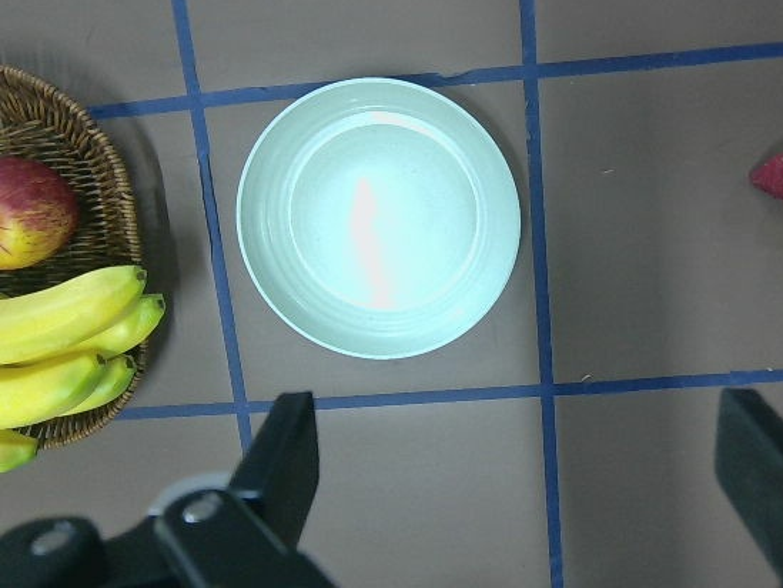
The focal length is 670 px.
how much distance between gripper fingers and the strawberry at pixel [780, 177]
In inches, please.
Roughly 14.1 inches.

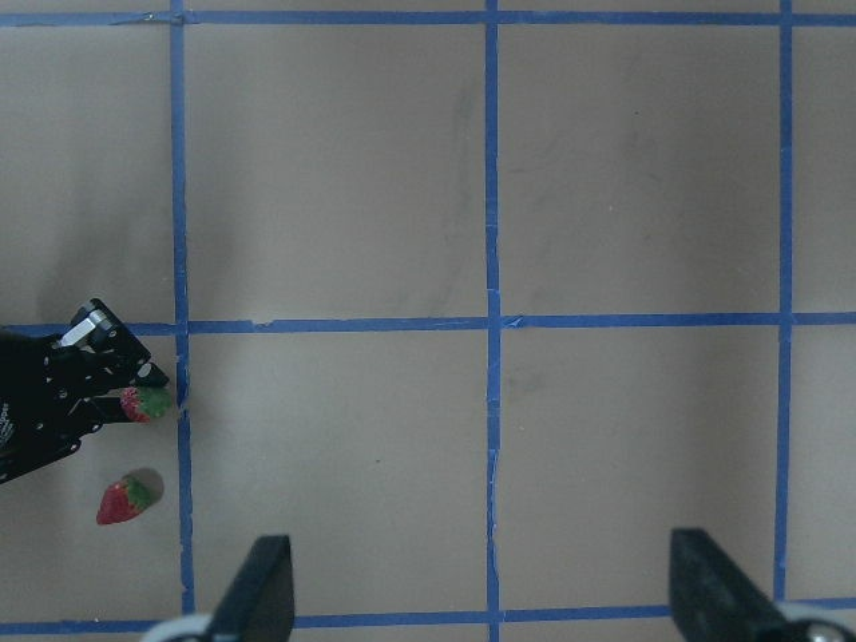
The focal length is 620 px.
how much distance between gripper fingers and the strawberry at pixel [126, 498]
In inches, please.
Roughly 15.6 inches.

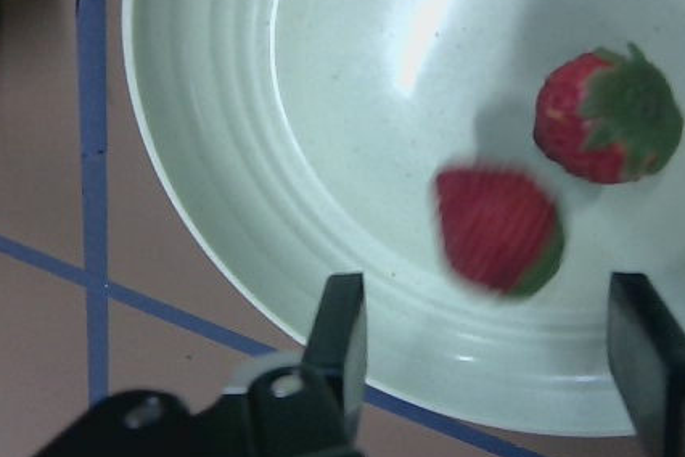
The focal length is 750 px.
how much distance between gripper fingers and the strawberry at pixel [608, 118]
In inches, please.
Roughly 2.0 inches.

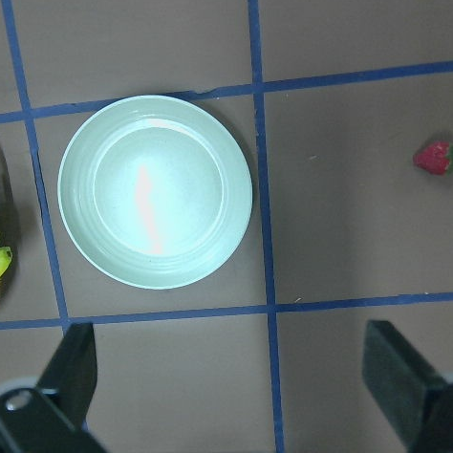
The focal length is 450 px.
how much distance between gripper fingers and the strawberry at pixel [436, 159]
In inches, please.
Roughly 13.9 inches.

